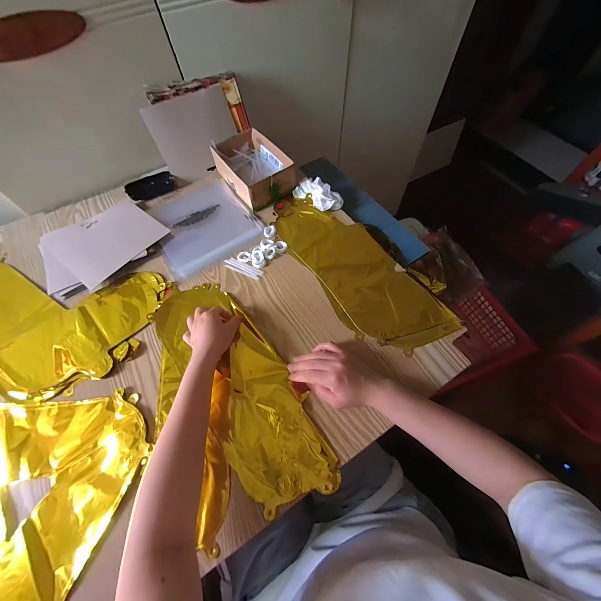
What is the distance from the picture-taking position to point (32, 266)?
561 millimetres

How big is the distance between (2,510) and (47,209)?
0.614 metres

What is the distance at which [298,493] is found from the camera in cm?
35.4

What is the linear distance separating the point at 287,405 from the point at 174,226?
1.530ft

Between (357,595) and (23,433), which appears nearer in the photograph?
(357,595)

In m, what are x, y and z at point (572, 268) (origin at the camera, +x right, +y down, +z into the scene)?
(1.566, -0.186, 1.512)

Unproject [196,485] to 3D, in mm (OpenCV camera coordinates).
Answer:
(-124, 222, 314)

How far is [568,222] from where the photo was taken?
1.472 meters

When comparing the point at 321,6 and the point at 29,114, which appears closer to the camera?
the point at 29,114

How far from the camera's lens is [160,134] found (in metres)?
0.612

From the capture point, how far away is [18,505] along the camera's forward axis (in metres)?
0.366

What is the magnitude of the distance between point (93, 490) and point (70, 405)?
5.34 inches

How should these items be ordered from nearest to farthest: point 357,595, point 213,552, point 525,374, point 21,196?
point 357,595 < point 213,552 < point 21,196 < point 525,374

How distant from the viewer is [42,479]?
1.236 feet

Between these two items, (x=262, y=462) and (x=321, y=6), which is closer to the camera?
(x=262, y=462)

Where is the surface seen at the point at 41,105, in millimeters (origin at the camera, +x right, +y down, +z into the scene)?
(-533, -400, 539)

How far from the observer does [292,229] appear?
582mm

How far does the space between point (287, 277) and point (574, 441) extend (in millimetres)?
883

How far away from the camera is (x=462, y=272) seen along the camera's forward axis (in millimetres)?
807

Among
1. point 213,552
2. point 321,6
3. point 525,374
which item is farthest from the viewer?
point 525,374

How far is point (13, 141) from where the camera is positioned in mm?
539

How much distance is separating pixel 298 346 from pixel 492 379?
65.3cm

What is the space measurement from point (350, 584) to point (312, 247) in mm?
493
